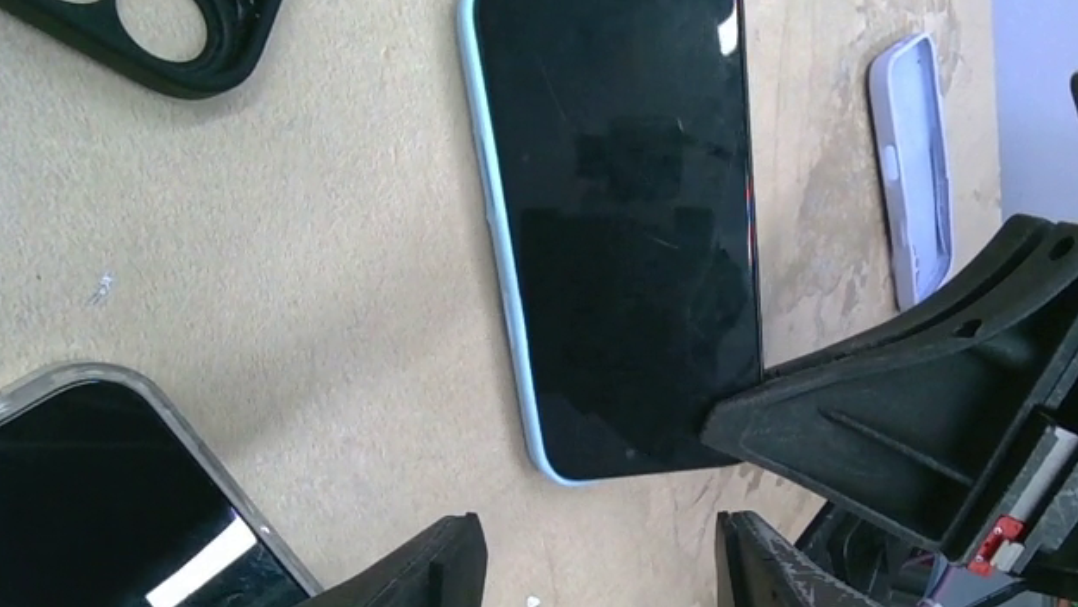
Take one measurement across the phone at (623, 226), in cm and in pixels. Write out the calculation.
Real size ≈ 7.5 cm
Endpoints: (491, 235), (751, 218)
Size in the image = √((751 − 491)² + (235 − 218)²) = 261 px
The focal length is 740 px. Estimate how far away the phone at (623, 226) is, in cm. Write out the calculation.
Distance = focal length × real size / size in the image = 740 × 7.5 / 261 = 21.3 cm
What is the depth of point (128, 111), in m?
0.148
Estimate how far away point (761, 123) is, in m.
0.320
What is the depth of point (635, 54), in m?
0.199
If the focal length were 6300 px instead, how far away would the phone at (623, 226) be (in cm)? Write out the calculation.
Distance = focal length × real size / size in the image = 6300 × 7.5 / 261 = 181.0 cm
